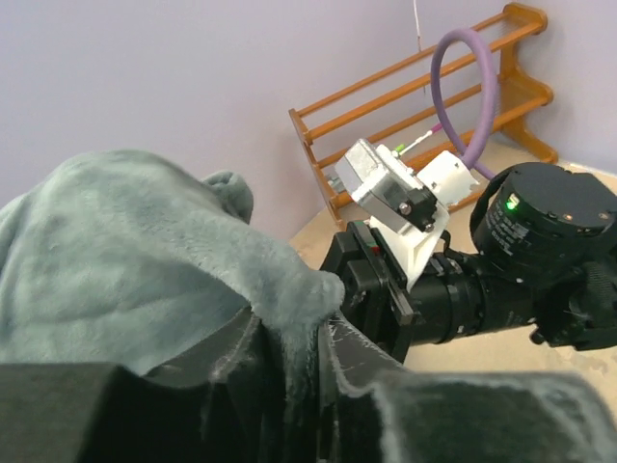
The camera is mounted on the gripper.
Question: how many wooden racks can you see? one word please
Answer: one

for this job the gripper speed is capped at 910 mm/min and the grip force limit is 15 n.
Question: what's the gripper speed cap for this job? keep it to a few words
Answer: 910 mm/min

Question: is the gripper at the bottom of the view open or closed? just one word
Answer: closed

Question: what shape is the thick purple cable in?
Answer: it's bent round into a loop.

Question: How far does the spot near (145,260) sit from the surface at (419,48)? In inches, please. Format: JSON
Answer: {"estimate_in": 39.7}

